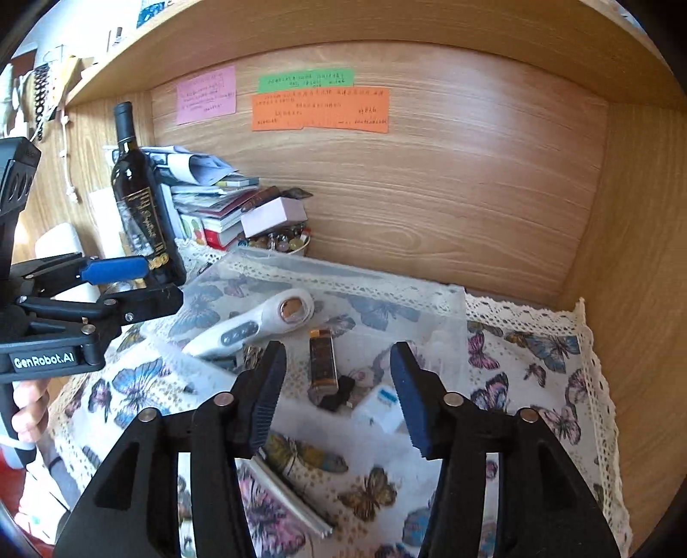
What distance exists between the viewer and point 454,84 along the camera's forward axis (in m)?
0.23

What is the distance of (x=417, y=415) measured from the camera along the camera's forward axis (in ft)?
0.25

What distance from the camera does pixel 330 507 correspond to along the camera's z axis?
0.461 feet

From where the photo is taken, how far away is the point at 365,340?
279 mm

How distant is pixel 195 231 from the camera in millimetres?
341

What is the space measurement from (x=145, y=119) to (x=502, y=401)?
72.1 cm

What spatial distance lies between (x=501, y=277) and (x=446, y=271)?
9.0 centimetres

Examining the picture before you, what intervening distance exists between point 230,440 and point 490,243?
38.0 centimetres

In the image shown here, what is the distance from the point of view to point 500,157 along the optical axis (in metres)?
0.26

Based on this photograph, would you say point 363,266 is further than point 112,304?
Yes

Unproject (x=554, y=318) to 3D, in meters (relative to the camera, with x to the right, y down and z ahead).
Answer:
(0.291, 0.044, 0.265)

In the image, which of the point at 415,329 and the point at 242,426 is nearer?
the point at 242,426

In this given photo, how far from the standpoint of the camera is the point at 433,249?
0.37 m

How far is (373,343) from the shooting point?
0.902 feet

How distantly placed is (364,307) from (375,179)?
0.17 metres

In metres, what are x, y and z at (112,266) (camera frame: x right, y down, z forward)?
(-0.168, -0.014, 0.145)
